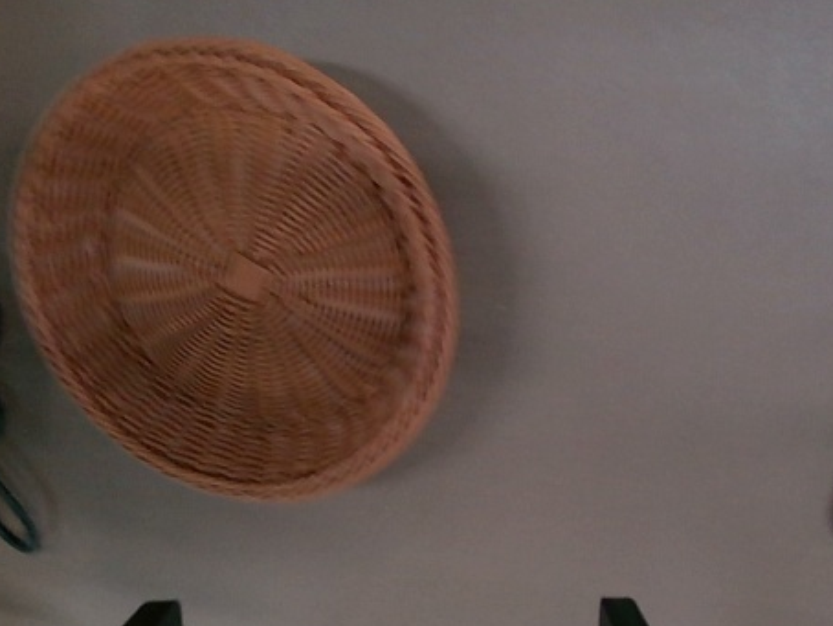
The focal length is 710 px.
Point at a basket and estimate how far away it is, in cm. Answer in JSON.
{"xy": [232, 246], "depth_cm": 47.2}
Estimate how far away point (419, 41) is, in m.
0.425
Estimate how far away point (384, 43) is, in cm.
42.9
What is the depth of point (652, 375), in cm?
47.6
